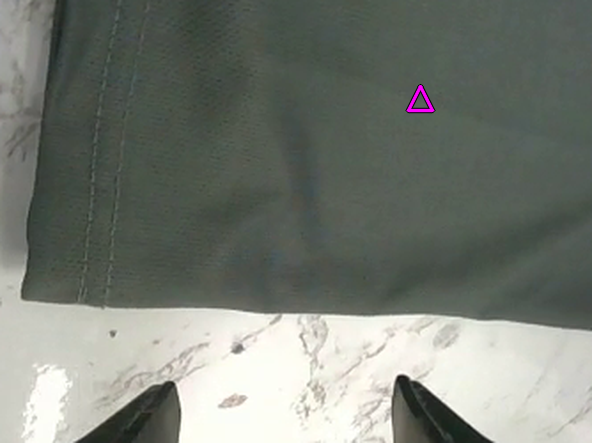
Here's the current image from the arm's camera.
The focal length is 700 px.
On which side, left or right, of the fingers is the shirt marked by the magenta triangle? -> Right
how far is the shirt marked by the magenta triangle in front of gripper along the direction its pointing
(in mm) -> 100 mm
